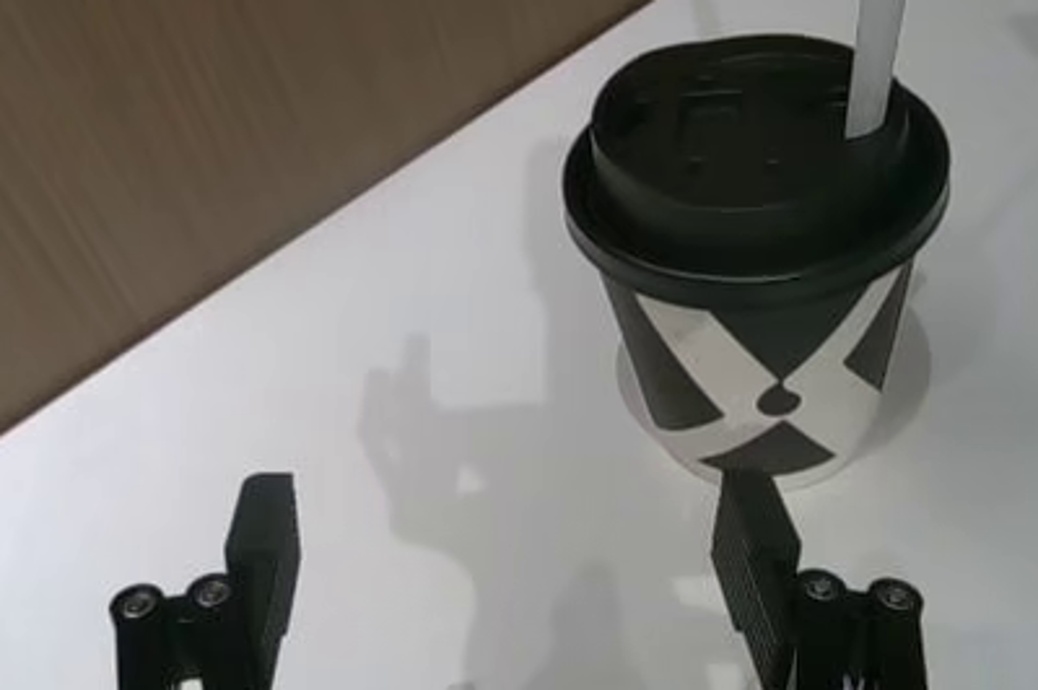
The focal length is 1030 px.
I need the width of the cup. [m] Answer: 0.084
